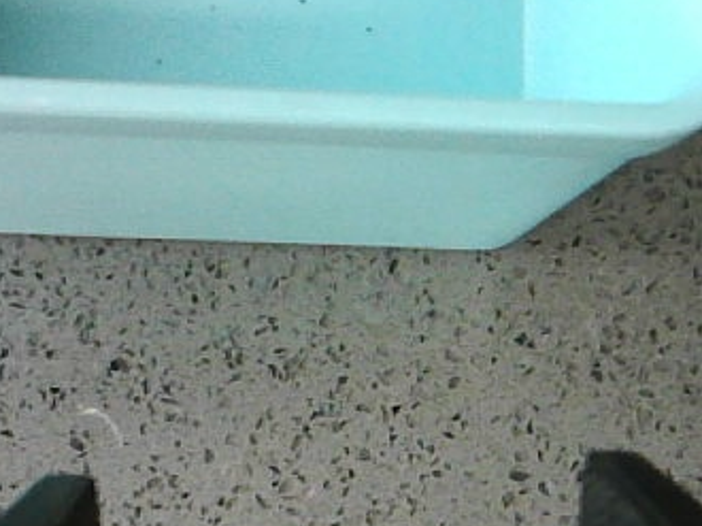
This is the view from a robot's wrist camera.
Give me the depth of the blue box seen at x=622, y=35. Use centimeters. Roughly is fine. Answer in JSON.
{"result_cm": 17}

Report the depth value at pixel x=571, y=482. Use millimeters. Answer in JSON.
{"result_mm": 211}

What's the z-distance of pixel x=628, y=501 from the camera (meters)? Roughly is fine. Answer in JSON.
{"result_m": 0.10}

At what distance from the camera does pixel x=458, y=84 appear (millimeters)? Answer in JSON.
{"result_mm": 227}

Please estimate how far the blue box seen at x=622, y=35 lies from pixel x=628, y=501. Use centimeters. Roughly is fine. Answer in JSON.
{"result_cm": 9}

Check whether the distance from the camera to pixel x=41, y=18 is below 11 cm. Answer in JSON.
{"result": false}

